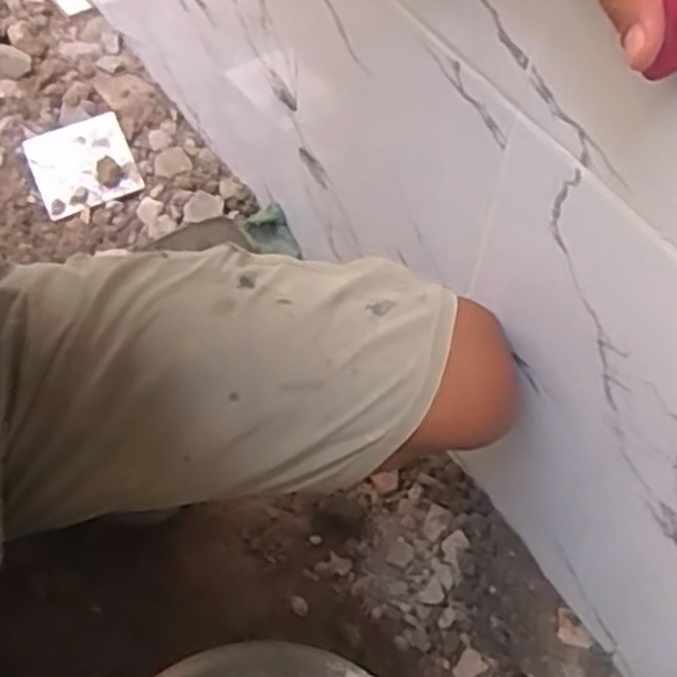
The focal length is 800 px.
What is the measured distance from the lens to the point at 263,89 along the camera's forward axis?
3.497 ft

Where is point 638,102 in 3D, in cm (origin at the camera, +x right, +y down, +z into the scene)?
(14.6, -11.4, 38.5)

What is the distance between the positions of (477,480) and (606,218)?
370 mm

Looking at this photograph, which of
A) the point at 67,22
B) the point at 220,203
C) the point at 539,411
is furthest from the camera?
the point at 67,22

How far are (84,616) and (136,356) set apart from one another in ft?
1.12

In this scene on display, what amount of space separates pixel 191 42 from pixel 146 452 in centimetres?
80.3

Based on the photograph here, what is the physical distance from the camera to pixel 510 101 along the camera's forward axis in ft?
1.54

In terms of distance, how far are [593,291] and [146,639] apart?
505 mm

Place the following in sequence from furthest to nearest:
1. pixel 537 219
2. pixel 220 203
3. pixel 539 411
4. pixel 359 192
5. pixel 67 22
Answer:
pixel 67 22 → pixel 220 203 → pixel 359 192 → pixel 539 411 → pixel 537 219

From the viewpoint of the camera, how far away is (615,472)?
21.17 inches

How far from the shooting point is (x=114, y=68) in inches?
44.62

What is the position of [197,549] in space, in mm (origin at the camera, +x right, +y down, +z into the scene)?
(-133, 200, 755)

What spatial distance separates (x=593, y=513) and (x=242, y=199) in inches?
22.26

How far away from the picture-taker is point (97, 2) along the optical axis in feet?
4.09

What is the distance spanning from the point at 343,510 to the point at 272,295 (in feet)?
1.04

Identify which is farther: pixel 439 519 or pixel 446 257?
pixel 439 519

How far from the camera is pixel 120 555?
0.75 m

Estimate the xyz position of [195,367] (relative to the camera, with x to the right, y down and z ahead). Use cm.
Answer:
(-8.9, 1.8, 50.0)

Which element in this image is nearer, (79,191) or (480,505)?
(480,505)

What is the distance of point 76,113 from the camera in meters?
1.09

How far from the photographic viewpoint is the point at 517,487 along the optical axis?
2.289 ft

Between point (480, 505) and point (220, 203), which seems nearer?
point (480, 505)

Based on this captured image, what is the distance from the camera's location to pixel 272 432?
0.50m
